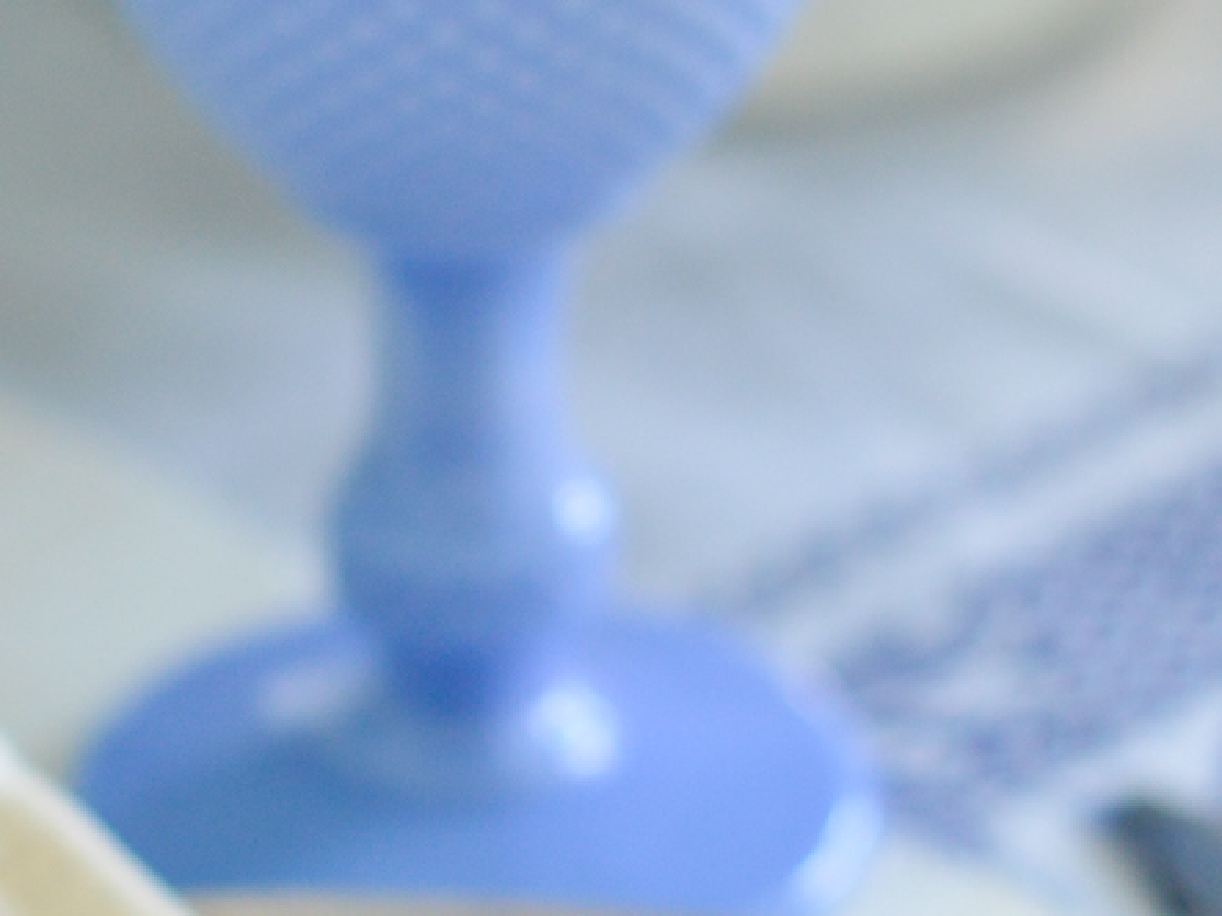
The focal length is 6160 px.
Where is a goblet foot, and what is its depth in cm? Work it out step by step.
Pixel: (544, 829)
Edges: (86, 762), (875, 795)
Size in the image = sqrt((875 - 86)**2 + (795 - 762)**2) = 790 px
Actual size ~ 7.9 cm
Depth = focal length * actual size / size in the image = 6160 * 7.9 / 790 = 61.6 cm
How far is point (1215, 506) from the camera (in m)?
0.651
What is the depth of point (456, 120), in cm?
57.1
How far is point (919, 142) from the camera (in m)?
0.719
